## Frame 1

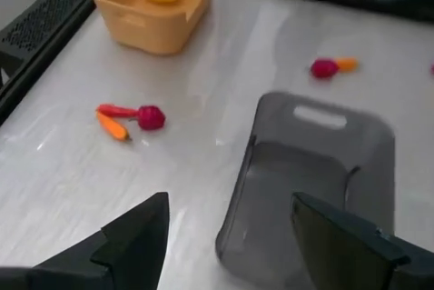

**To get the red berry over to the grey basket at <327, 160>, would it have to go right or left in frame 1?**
Right.

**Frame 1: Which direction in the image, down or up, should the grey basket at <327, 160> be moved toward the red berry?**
Up.

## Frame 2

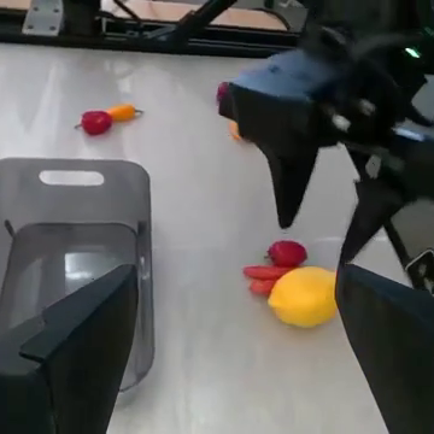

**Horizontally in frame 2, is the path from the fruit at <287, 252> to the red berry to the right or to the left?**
Left.

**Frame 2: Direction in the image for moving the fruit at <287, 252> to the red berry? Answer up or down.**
Up.

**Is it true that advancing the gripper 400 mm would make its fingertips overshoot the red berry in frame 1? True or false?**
True.

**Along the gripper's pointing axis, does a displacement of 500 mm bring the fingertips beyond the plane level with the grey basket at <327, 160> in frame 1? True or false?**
True.

